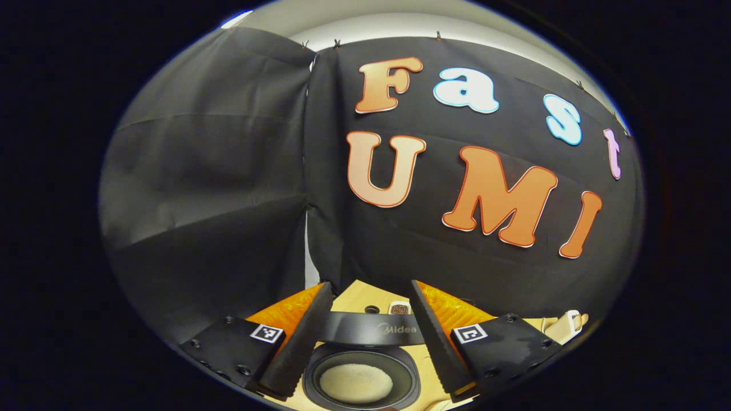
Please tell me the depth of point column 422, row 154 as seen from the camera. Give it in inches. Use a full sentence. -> Seen from the camera, point column 422, row 154 lies at a depth of 22.4 in.
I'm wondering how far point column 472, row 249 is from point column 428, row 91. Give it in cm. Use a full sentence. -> Going straight from point column 428, row 91 to point column 472, row 249 covers 64.6 cm.
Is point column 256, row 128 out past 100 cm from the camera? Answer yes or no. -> no
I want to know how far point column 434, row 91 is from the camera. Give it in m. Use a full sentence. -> From the viewpoint of this photo, point column 434, row 91 is 0.489 m away.
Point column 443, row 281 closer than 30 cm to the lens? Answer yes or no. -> no
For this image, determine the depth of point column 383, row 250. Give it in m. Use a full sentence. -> Point column 383, row 250 has a depth from the camera of 0.733 m.
